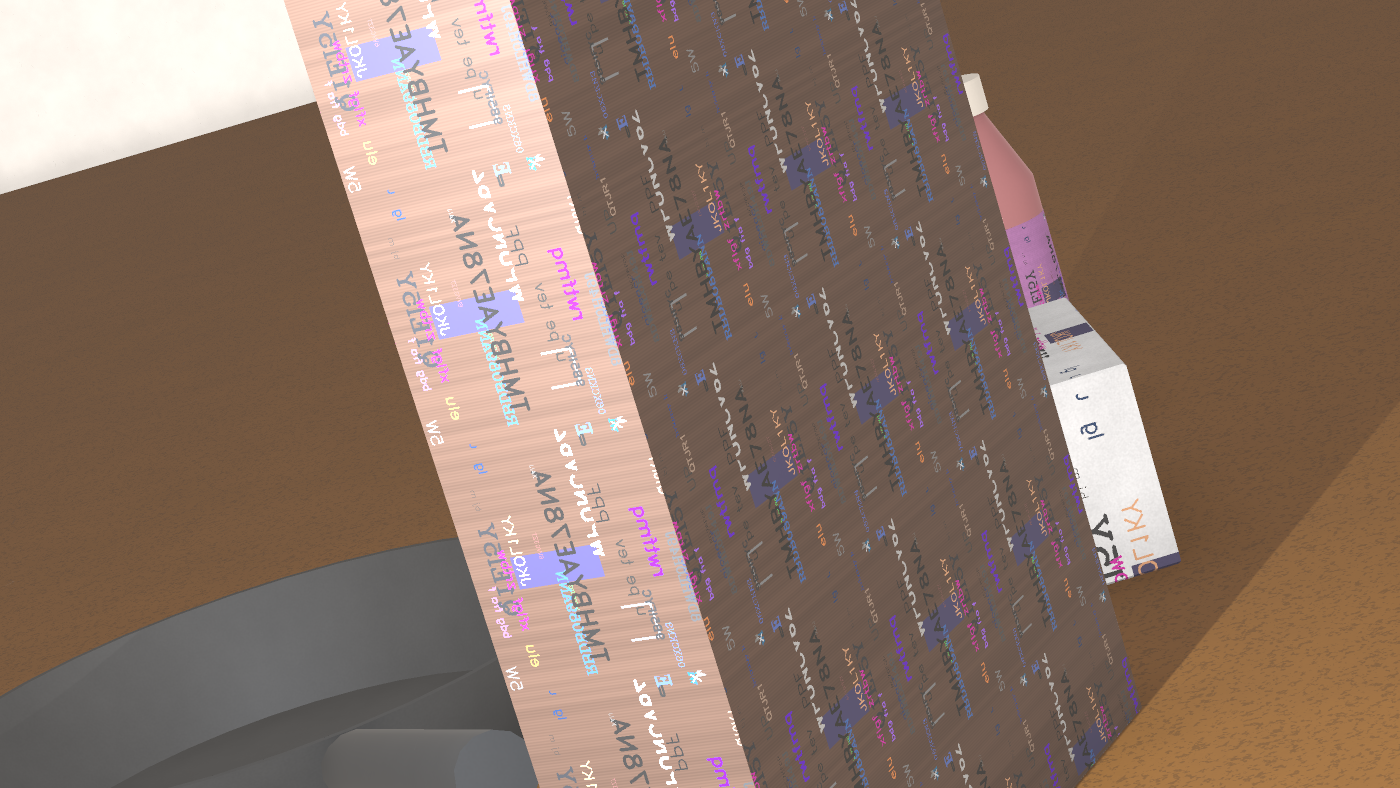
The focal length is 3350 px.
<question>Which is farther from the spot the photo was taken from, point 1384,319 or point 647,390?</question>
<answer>point 1384,319</answer>
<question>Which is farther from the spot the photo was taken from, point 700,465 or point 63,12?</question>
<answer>point 63,12</answer>
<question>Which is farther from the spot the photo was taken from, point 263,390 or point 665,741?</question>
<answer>point 263,390</answer>
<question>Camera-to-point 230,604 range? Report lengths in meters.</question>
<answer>1.21 metres</answer>
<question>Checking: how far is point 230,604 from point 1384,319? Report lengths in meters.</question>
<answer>0.45 metres</answer>
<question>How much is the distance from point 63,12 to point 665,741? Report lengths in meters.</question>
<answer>3.17 metres</answer>
